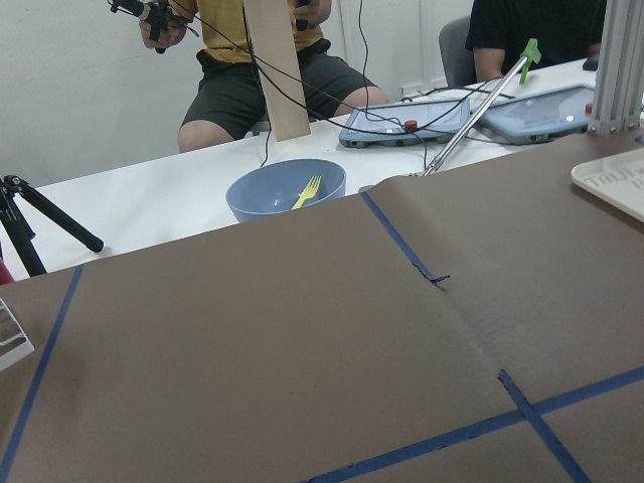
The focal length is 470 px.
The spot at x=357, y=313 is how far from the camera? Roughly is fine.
around 0.46 m
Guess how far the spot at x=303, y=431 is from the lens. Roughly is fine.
around 0.36 m
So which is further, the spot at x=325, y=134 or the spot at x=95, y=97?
the spot at x=95, y=97
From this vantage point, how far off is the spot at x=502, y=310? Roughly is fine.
around 0.43 m
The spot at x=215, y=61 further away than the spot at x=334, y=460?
yes
